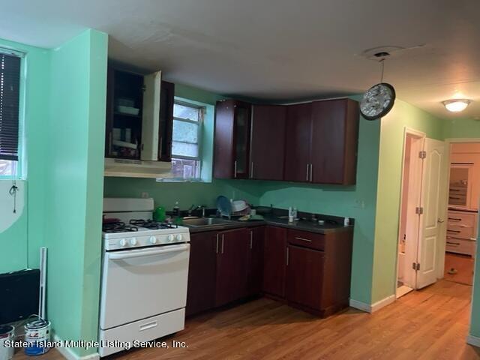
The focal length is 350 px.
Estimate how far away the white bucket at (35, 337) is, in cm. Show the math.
Edges: (37, 319), (37, 355)
Actual span ~ 26.8 cm
Apparent span = 355 - 319 = 36 px
Depth = focal length * actual span / apparent span = 350 * 26.8 / 36 = 260.6 cm
